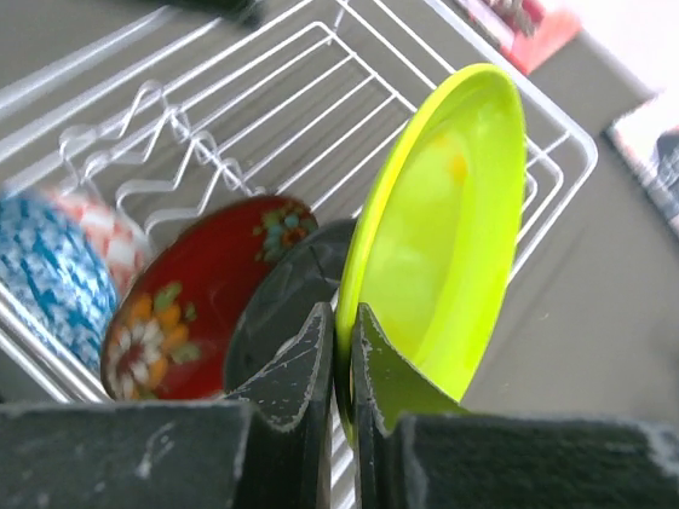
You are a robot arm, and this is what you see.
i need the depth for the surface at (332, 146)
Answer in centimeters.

45.9 centimeters, roughly.

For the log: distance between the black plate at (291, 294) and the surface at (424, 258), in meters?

I'd say 0.110 meters.

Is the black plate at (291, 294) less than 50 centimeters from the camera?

yes

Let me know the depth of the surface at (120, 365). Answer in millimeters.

Roughly 256 millimeters.

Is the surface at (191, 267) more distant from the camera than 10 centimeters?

yes

